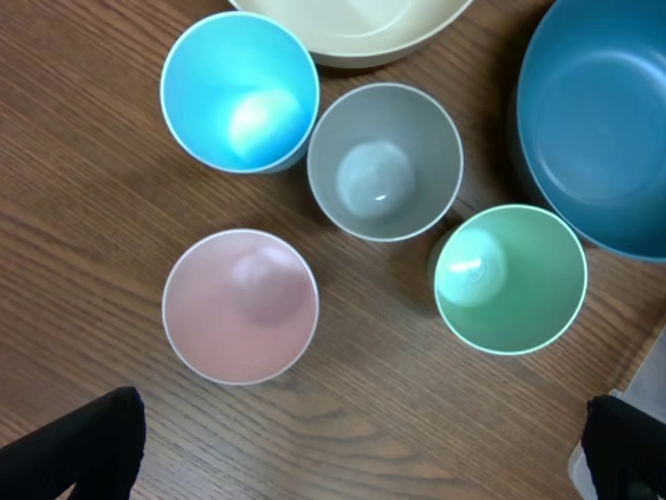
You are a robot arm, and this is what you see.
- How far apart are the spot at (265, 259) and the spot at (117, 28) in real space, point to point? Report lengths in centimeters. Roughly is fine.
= 18
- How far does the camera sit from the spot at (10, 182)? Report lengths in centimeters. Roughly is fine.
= 31
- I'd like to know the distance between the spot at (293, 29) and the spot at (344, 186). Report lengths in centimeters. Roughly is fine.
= 11
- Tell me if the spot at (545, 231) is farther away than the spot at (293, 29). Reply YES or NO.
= NO.
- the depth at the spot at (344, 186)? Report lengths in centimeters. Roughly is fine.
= 30
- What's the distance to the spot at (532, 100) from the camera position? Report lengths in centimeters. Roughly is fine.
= 29
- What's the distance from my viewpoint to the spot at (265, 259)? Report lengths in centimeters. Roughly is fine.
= 30
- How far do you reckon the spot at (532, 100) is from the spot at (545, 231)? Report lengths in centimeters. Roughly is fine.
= 10
